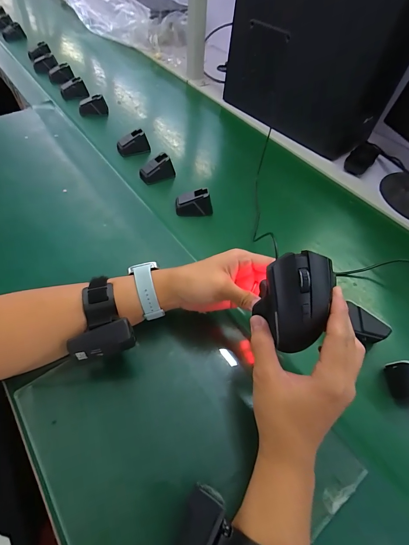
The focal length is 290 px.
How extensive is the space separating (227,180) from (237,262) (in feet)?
1.190

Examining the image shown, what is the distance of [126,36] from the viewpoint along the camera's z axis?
1.046 m

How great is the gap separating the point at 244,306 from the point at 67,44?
150.6 cm

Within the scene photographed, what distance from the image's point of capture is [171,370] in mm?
369

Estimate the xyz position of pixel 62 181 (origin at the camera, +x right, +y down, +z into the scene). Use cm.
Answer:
(-28.3, -18.1, 58.2)

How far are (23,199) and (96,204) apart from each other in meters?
0.143

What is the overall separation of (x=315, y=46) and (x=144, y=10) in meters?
0.718

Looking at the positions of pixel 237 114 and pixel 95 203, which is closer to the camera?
pixel 95 203

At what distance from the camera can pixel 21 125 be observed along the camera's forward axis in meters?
0.677

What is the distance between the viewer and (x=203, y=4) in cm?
91.1

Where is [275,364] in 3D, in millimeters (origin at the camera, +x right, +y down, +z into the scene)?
(65, 85, 271)

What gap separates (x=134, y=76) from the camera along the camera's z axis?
3.611 ft

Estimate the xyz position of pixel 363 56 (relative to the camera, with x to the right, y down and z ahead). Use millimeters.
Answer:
(332, -450, 609)

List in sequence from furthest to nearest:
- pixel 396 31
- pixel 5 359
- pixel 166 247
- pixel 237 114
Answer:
1. pixel 237 114
2. pixel 396 31
3. pixel 166 247
4. pixel 5 359

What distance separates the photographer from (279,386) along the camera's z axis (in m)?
0.264

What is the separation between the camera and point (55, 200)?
54.7cm

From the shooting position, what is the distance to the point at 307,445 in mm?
267

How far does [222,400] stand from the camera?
350 mm

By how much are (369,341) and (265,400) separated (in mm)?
230

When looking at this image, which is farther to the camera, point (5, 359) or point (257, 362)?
point (5, 359)

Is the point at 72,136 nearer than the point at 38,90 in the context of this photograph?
Yes

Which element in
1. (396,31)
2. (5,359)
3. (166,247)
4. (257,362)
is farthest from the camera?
(396,31)

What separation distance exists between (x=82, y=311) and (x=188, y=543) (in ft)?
0.780
